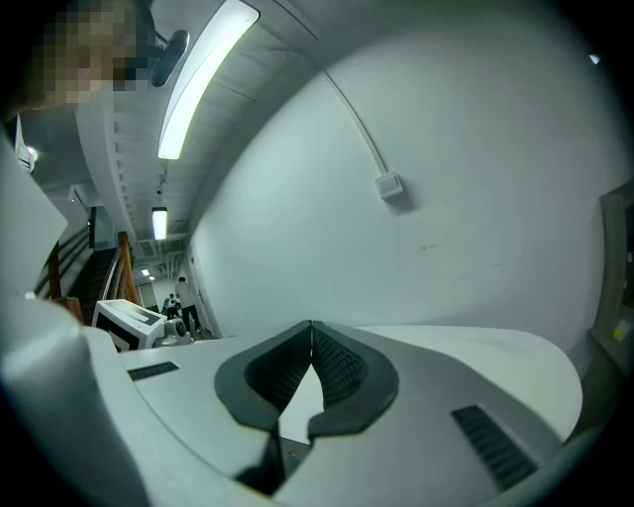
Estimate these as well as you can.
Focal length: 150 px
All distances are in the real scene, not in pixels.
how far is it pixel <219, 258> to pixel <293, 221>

1344 mm

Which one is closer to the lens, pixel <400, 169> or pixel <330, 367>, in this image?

pixel <330, 367>

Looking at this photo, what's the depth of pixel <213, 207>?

1597 mm

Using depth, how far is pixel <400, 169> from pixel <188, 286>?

4768 mm

